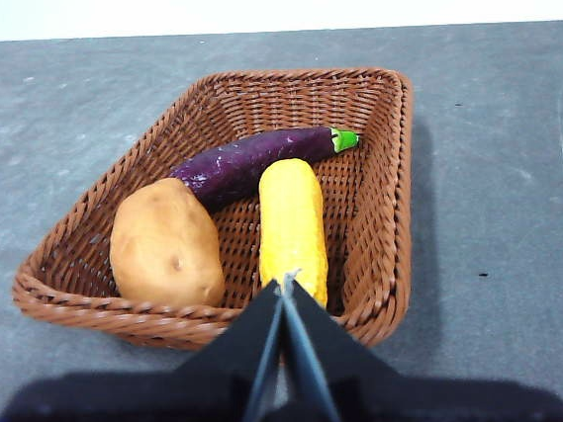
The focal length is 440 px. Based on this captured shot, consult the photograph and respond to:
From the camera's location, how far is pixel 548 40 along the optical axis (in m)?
0.562

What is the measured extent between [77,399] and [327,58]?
0.594 m

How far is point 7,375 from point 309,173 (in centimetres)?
20.8

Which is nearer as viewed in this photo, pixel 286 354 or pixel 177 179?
pixel 286 354

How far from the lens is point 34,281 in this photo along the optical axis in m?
0.213

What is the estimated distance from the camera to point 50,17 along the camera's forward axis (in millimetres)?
774

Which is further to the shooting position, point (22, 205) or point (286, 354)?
point (22, 205)

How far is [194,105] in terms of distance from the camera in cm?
38.2

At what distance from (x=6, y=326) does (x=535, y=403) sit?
304 millimetres

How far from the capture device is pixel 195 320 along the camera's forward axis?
186mm

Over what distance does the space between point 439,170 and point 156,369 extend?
10.21 inches

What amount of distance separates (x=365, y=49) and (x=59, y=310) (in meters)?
0.529

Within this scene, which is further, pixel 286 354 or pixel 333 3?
pixel 333 3

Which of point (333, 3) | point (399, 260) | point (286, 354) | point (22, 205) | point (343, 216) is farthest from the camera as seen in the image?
point (333, 3)

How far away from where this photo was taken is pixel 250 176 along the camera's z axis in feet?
1.048

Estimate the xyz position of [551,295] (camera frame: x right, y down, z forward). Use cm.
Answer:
(15.5, 4.9, 25.5)

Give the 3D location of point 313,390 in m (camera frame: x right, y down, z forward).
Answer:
(0.006, 0.034, 0.085)

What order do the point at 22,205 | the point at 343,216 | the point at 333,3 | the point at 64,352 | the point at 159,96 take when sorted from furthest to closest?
the point at 333,3 → the point at 159,96 → the point at 22,205 → the point at 343,216 → the point at 64,352

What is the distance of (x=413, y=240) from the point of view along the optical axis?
303mm

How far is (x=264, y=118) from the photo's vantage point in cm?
41.2

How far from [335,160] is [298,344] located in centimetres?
28.6

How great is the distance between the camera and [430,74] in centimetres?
51.6

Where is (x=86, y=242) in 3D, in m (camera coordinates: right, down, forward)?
(-0.111, 0.018, 0.258)
